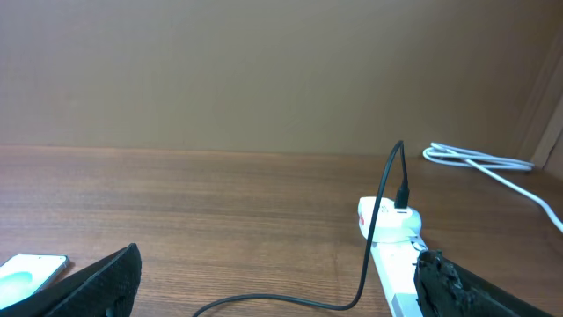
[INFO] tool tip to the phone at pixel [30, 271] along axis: 16.0 centimetres
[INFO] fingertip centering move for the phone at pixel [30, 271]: Left: 27.8 centimetres, down: 17.5 centimetres
